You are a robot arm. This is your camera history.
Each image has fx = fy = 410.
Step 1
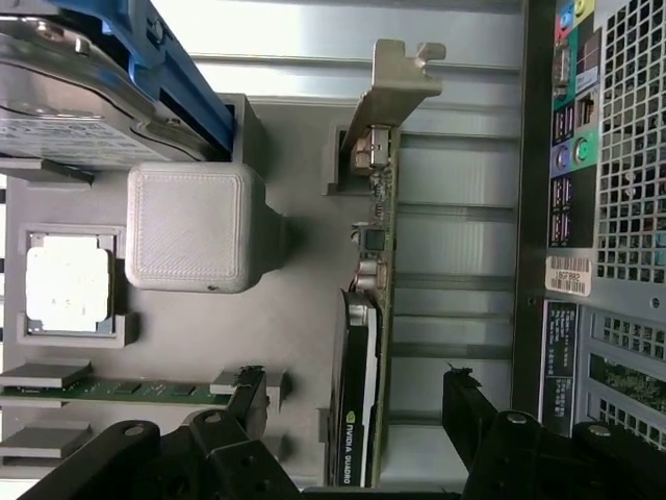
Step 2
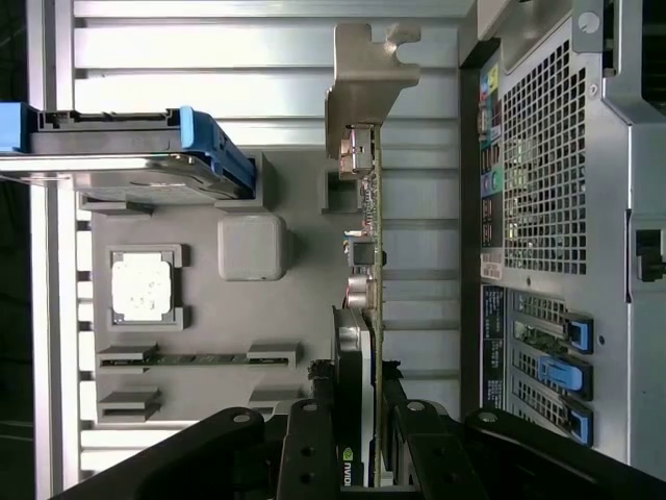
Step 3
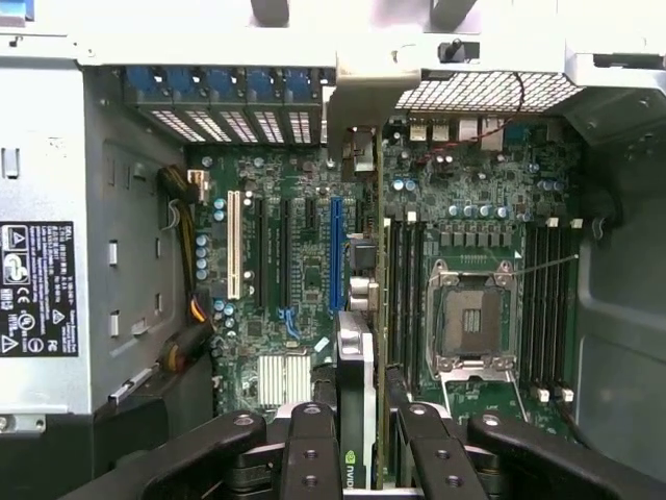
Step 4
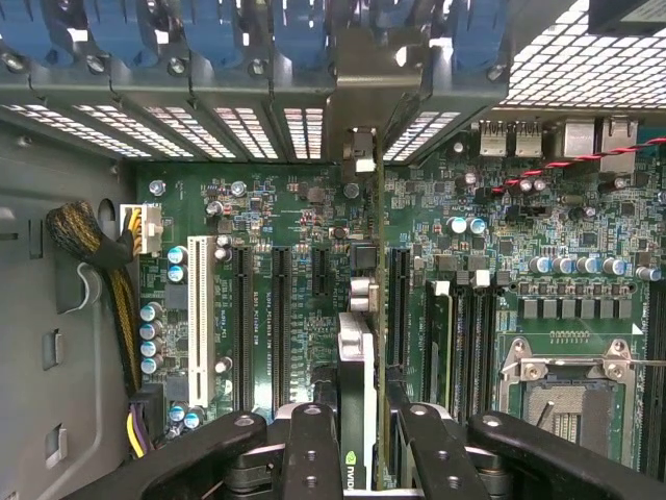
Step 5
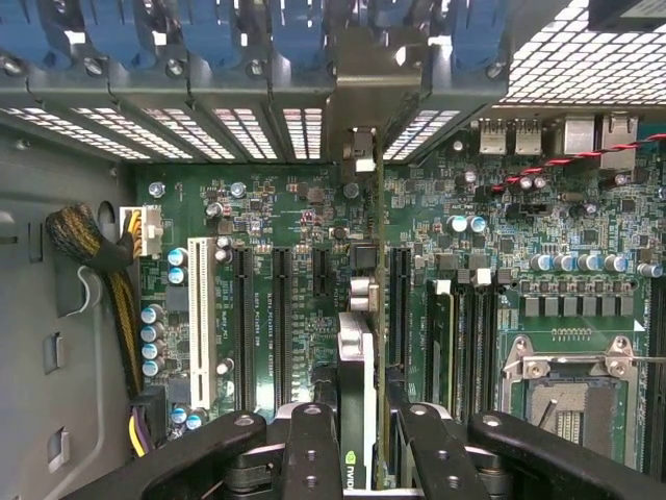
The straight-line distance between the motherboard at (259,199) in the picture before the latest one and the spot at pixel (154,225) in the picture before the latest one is 2.1 in.
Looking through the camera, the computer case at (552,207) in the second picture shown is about 8.2 in away.
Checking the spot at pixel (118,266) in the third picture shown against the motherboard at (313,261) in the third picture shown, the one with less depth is the spot at pixel (118,266) in the third picture shown.
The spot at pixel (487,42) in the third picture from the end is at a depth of 7.4 in.
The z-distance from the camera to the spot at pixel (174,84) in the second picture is 12.7 in.
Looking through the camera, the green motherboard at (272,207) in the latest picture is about 8.4 in away.
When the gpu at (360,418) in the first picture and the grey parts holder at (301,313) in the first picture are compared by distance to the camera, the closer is the gpu.
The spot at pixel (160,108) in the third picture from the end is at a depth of 9.2 in.
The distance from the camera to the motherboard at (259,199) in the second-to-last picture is 8.4 in.
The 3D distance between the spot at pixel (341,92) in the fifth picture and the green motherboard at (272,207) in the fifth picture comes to 4.4 in.
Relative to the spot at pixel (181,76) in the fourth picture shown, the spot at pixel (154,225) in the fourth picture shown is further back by 3.7 in.
